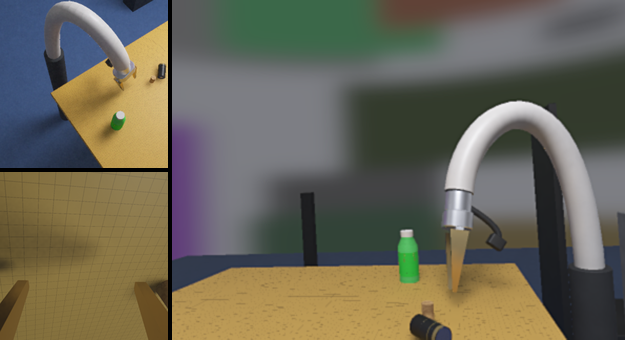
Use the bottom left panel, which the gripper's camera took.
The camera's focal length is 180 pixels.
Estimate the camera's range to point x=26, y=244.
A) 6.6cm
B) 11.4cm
B
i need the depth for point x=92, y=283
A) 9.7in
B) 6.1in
B
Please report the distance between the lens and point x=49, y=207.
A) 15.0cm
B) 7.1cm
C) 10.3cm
C
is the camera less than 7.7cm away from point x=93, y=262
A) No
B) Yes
A
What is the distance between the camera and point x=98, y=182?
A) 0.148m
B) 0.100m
B
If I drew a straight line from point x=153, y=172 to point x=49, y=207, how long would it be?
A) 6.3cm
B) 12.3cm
A
